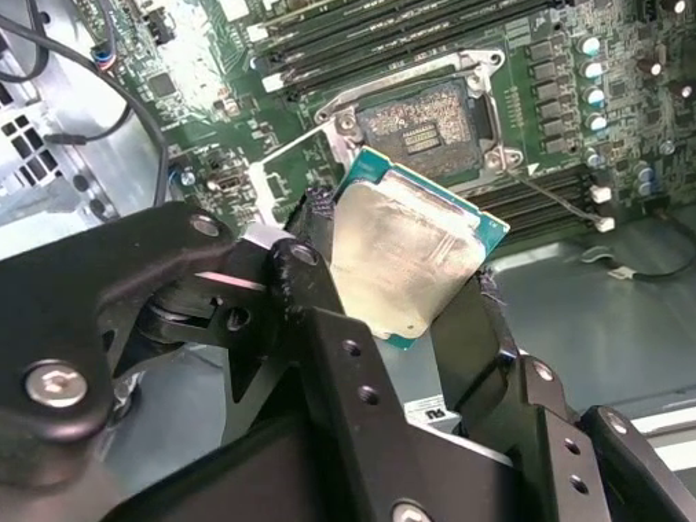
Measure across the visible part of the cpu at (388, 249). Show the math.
Physical size ≈ 4.1 cm
Edges: (333, 218), (459, 289)
Size in the image = √((459 − 333)² + (289 − 218)²) = 145 px
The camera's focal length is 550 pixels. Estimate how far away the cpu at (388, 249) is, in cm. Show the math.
Distance from the camera = focal length × physical size / size in the image = 550 × 4.1 / 145 = 15.6 cm
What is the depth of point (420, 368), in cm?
29.5
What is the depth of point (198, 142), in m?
0.305
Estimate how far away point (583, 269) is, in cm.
31.9
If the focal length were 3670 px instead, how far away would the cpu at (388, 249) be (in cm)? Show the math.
Distance from the camera = focal length × physical size / size in the image = 3670 × 4.1 / 145 = 103.8 cm
